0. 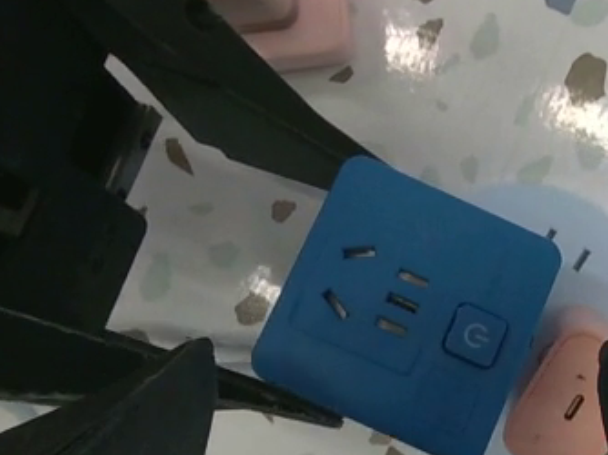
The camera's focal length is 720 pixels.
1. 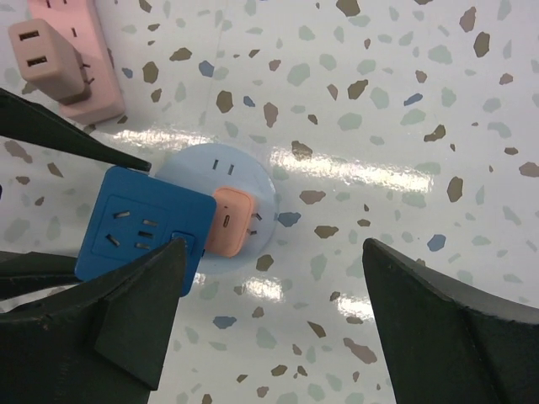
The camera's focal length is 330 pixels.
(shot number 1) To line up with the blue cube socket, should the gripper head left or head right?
Left

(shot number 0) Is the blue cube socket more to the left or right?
Right

